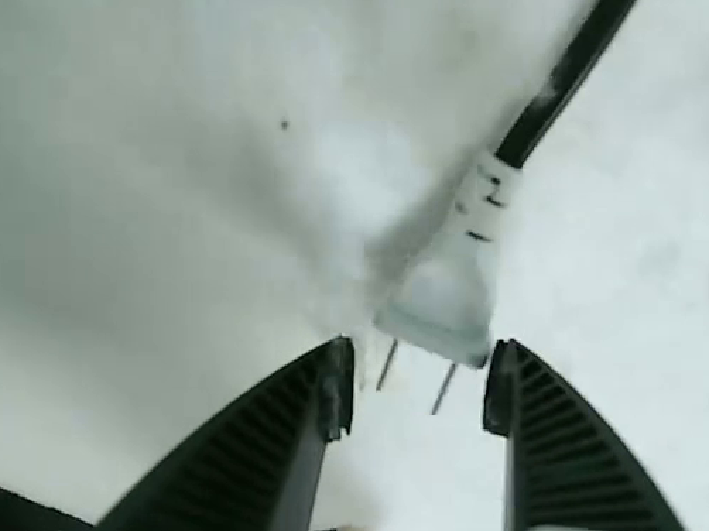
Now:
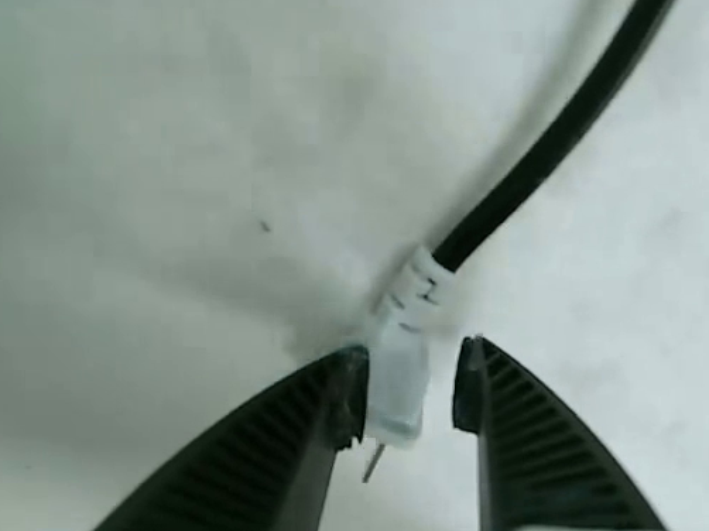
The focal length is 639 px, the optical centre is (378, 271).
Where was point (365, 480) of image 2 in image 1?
hidden
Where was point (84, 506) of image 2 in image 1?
[40, 353]
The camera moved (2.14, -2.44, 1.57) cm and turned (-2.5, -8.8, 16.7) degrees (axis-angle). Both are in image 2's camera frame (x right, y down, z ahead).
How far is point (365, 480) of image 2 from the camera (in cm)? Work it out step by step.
Same point in image 1: hidden, so can't triangulate
Depth by eye ≈ 15.1 cm
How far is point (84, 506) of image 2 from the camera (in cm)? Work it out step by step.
Same point in image 1: (40, 353)
Lens distortion: small
Corrected for the turn = (40, 353) rotated by (2.5, 8.8, -16.7) degrees = (188, 394)
Parallax in y = 394 - 506 = -112 px
Pixels from centre = 394 - 271 = 123 px
Depth = (focal length · move down - pixels from centre · move ahead) / parallax = (639 · (-2.44) - 123 · 1.57) / (-112) = (-1559.16 - 193.11) / (-112) = -1752.27 / (-112) = 15.6 cm
